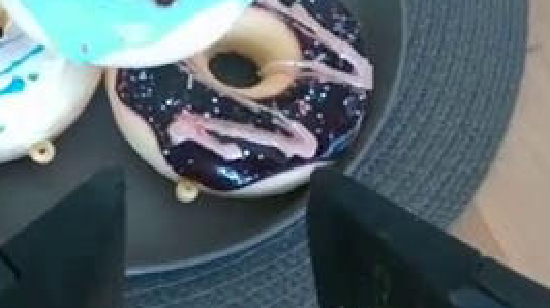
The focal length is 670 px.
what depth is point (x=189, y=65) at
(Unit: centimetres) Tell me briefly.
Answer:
20.2 cm from the camera.
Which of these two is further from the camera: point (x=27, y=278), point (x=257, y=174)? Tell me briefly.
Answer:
That's point (x=257, y=174).
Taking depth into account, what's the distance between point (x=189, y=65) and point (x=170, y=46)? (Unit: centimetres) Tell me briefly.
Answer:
About 2.2 cm, straight-line.
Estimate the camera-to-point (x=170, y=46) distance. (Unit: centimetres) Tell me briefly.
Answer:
Maybe 18.0 cm.
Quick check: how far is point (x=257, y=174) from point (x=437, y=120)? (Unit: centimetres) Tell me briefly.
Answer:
Somewhere around 8.1 cm.
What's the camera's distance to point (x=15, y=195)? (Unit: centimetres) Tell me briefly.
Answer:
I'd say 20.0 cm.
